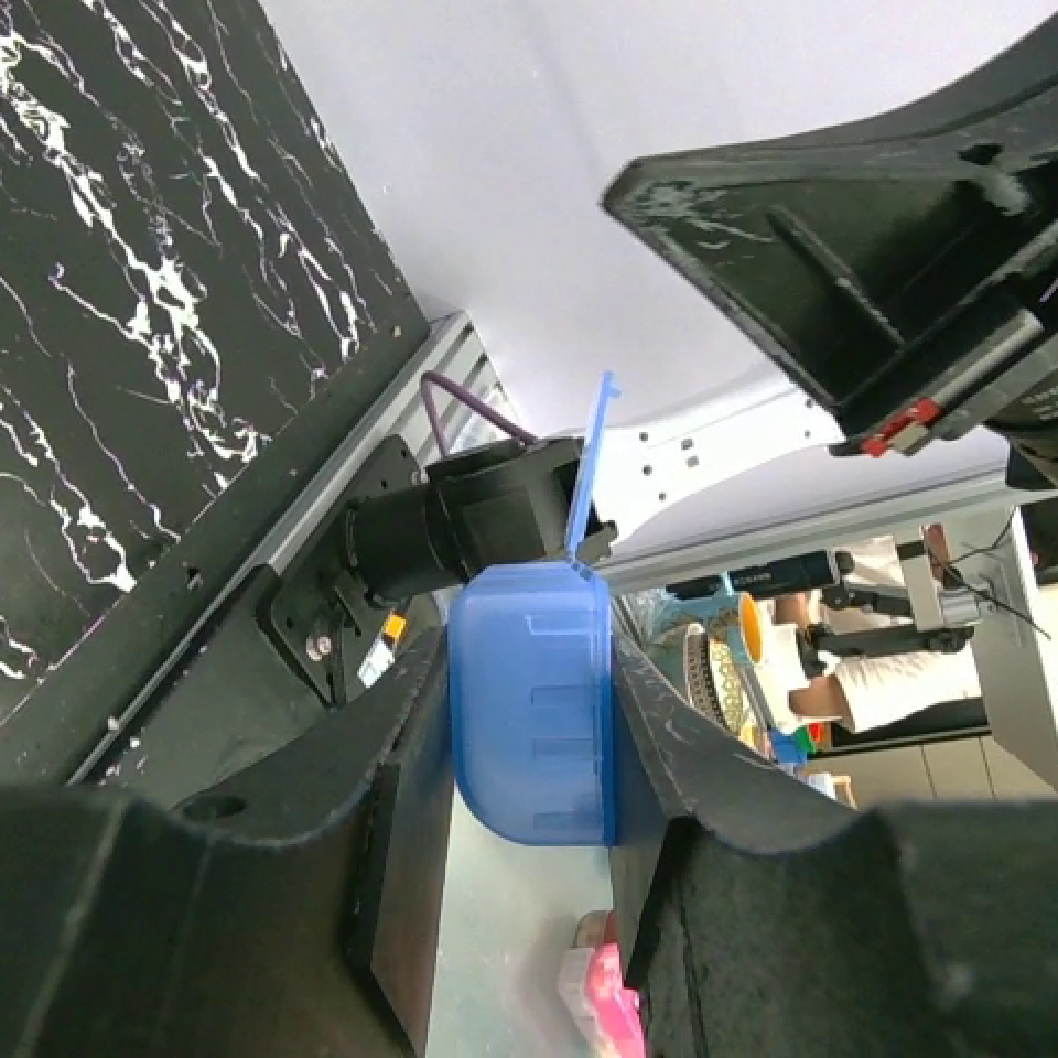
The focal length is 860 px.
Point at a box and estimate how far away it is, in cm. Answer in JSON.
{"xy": [534, 706], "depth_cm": 11.9}
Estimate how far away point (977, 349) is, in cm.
20.2
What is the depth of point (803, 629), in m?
1.453
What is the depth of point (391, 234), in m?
0.718
